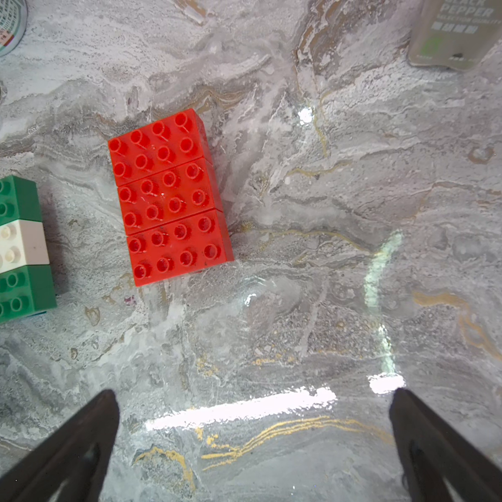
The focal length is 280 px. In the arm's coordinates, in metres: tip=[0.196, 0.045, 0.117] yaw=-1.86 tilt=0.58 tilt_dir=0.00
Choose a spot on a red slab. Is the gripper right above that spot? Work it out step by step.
Red slab: at (168, 198)
Where the gripper would land: (281, 336)
Gap right in the picture ≈ -0.070 m
Gap up in the picture ≈ 0.087 m
Picture right, in the arm's axes = (cos(yaw), sin(yaw)) = (cos(-1.86), sin(-1.86)) = (-0.285, -0.958)
Picture up, in the arm's axes = (-sin(yaw), cos(yaw)) = (0.958, -0.285)
Move = gap right · picture right + gap up · picture up = -0.070 · (-0.285, -0.958) + 0.087 · (0.958, -0.285) = (0.103, 0.042) m
Target = tip + move = (0.196, 0.045) + (0.103, 0.042) = (0.299, 0.087) m
Length of the move = √(0.103² + 0.042²) = 0.111 m
Lined up (within 0.02 m)? 0.111 ≥ 0.02, so no
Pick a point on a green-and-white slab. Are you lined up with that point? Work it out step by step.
Green-and-white slab: at (0, 252)
Where the gripper would land: (281, 336)
Gap right in the picture ≈ -0.201 m
Gap up in the picture ≈ 0.055 m
Picture right, in the arm's axes = (cos(yaw), sin(yaw)) = (cos(-1.86), sin(-1.86)) = (-0.285, -0.958)
Picture up, in the arm's axes = (-sin(yaw), cos(yaw)) = (0.958, -0.285)
Move = gap right · picture right + gap up · picture up = -0.201 · (-0.285, -0.958) + 0.055 · (0.958, -0.285) = (0.110, 0.177) m
Target = tip + move = (0.196, 0.045) + (0.110, 0.177) = (0.306, 0.222) m
Length of the move = √(0.110² + 0.177²) = 0.208 m
Lined up (within 0.02 m)? 0.208 ≥ 0.02, so no
